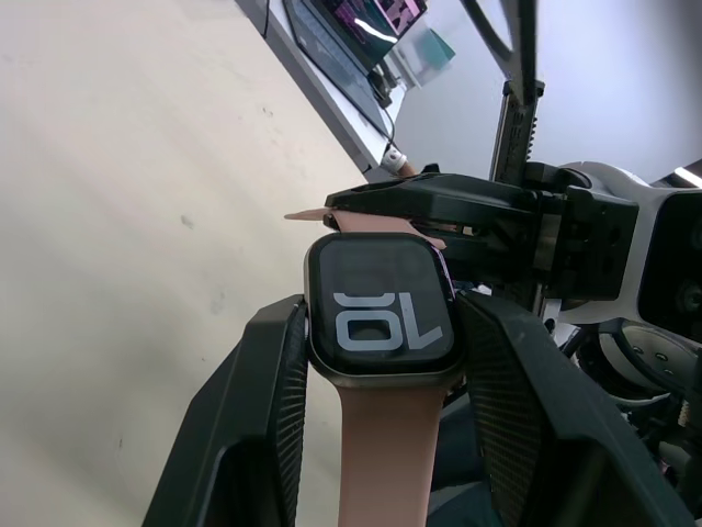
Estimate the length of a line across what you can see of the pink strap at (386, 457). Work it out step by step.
Actual span: about 2.0 cm
Edges: (342, 457), (433, 457)
Span in pixels = 433 - 342 = 91 px
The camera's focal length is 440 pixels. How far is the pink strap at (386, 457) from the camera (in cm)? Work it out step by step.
Depth = focal length * actual span / span in pixels = 440 * 2.0 / 91 = 9.7 cm
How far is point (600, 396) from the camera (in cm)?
6.2
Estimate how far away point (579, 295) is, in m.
0.14
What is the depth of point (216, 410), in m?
0.06
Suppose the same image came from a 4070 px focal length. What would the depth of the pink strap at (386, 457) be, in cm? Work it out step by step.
Depth = focal length * actual span / span in pixels = 4070 * 2.0 / 91 = 89.5 cm
